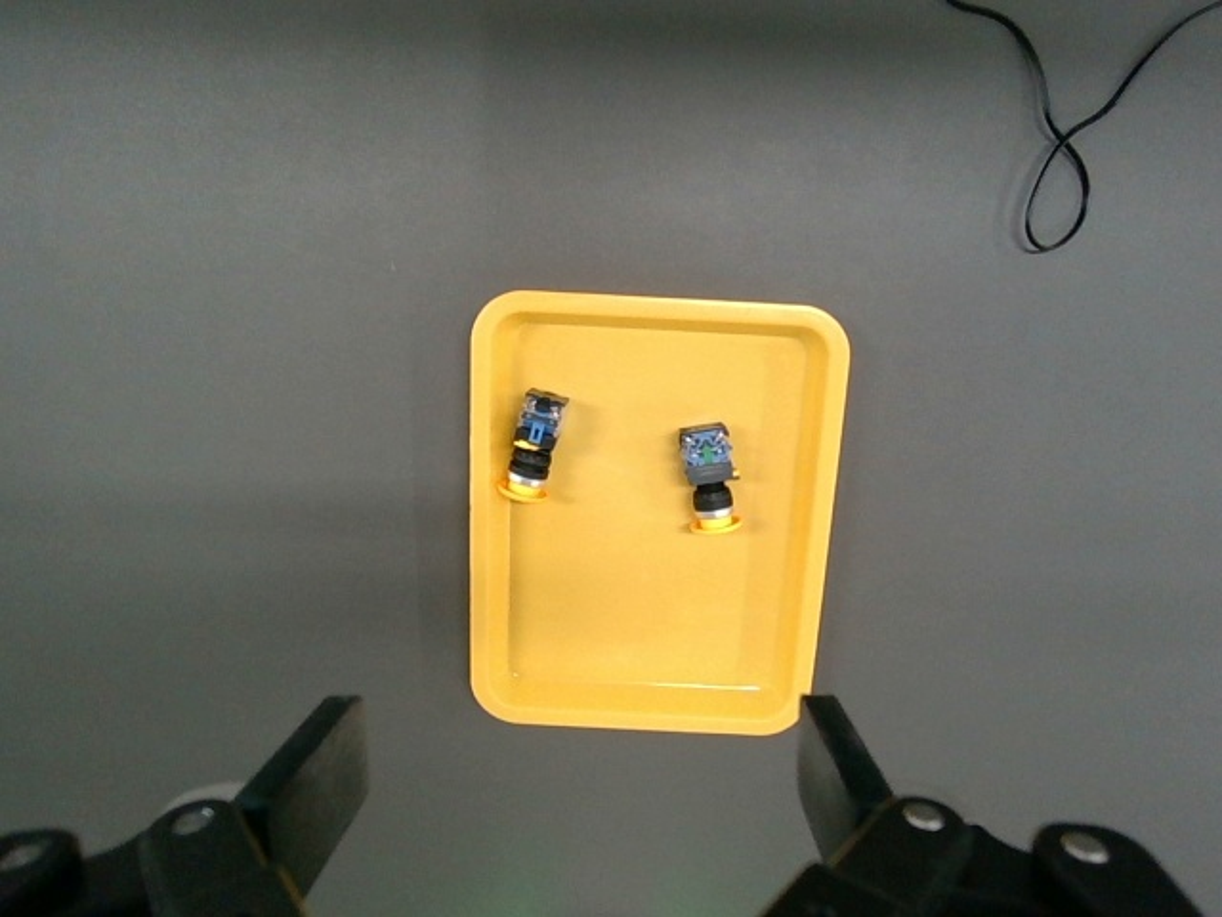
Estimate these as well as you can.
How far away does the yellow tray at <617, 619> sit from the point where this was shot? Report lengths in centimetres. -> ~59.0 cm
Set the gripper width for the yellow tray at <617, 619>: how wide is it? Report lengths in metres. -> ~0.265 m
